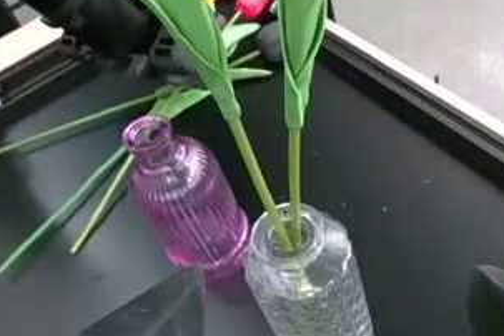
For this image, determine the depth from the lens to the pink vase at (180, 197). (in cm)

34.0 cm.

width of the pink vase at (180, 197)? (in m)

0.056 m.

